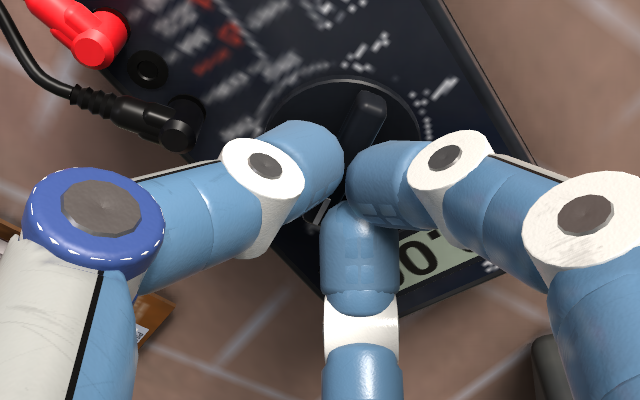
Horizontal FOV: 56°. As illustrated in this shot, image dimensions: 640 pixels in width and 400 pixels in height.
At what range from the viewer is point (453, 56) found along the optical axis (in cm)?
13.0

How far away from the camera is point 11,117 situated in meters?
0.17

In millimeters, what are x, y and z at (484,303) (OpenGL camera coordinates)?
(57, -36, -210)

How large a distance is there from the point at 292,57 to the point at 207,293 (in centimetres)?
10.7

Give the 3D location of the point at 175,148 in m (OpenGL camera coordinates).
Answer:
(-0.031, 0.011, -0.130)

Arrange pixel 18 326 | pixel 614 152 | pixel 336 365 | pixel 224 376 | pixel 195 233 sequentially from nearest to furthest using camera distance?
pixel 18 326, pixel 195 233, pixel 336 365, pixel 614 152, pixel 224 376

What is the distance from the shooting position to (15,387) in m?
0.06

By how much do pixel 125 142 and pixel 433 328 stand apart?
12.3 centimetres

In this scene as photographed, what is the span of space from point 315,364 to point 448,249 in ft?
0.31

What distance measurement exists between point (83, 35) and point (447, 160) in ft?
0.24

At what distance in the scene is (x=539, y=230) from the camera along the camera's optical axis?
83 millimetres

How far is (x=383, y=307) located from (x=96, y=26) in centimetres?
8.2

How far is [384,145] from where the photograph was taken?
127mm

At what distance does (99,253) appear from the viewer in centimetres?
7.6

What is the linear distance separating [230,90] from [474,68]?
54mm

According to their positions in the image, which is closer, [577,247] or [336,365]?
[577,247]

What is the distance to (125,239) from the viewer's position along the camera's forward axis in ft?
0.26

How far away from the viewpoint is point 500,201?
93mm

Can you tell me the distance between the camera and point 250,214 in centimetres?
10.0

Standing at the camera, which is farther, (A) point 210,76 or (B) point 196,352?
(B) point 196,352

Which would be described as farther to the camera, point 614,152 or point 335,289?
point 614,152

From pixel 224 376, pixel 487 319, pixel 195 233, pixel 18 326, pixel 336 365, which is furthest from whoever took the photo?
pixel 224 376

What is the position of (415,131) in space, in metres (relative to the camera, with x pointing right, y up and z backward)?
(0.022, 0.015, -0.137)
